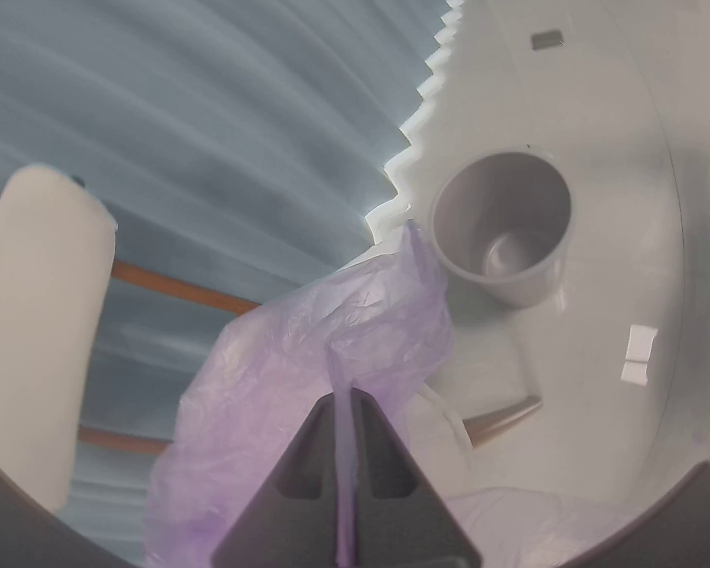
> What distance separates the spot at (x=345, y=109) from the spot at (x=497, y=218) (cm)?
About 52.2 cm.
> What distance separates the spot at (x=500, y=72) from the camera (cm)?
About 65.7 cm.
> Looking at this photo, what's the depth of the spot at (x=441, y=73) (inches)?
About 33.2 in.
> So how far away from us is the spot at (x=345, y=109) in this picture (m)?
About 0.666 m.
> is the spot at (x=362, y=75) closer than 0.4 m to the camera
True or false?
False.
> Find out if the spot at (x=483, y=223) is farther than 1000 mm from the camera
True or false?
False.
